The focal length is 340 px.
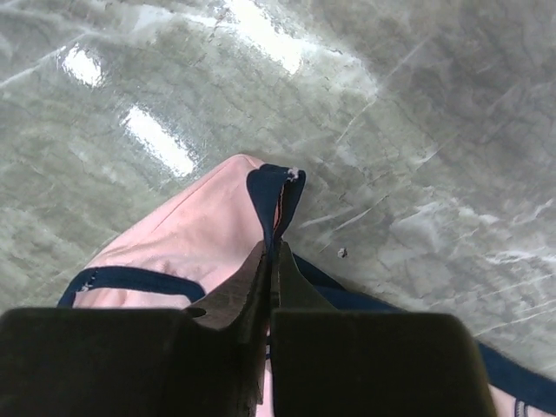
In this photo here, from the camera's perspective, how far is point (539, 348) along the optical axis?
16.9 cm

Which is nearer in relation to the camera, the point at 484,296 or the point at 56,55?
the point at 56,55

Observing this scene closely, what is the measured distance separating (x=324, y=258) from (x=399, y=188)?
0.146ft

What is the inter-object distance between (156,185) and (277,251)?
5.9cm

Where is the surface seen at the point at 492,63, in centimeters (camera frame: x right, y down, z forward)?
(8.1, -5.6, 13.2)

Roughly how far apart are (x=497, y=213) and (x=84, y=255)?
0.604 ft

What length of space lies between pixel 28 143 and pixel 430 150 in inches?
6.51

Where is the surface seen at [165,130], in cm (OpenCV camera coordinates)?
(-4.8, -3.1, 13.7)

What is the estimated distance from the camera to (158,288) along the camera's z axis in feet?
0.501

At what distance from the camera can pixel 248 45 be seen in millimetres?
129

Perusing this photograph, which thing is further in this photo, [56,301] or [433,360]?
[56,301]

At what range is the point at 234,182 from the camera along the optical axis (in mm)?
142

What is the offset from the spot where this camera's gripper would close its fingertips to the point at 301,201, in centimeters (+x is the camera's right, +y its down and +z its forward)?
(1.3, -2.1, -0.3)

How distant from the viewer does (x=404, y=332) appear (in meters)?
0.032

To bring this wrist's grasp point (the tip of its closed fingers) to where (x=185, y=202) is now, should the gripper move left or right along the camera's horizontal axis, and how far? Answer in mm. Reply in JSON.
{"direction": "left", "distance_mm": 37}

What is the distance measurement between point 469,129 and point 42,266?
0.195 meters

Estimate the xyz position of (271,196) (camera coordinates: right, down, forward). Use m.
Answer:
(-0.005, -0.004, 0.137)

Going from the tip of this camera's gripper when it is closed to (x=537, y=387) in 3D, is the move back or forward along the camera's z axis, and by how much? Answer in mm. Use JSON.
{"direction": "forward", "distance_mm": 23}

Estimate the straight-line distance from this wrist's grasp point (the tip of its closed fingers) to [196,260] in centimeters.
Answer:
3.3

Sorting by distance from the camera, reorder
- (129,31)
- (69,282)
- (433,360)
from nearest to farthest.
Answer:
(433,360)
(129,31)
(69,282)

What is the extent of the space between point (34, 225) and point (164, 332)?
0.495ft

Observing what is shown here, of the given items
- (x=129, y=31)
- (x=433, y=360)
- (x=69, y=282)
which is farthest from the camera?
(x=69, y=282)

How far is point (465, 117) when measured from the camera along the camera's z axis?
0.138 m

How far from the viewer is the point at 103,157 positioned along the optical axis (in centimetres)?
14.0

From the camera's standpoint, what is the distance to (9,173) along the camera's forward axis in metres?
0.141

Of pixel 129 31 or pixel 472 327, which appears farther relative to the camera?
pixel 472 327

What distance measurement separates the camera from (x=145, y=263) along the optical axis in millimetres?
150
